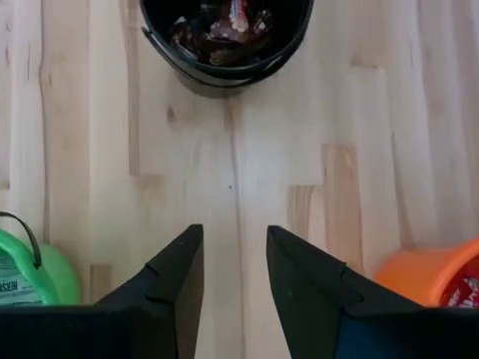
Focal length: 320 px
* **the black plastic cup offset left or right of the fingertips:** 30 mm to the right
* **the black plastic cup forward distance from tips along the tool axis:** 193 mm
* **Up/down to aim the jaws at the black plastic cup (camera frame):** Up
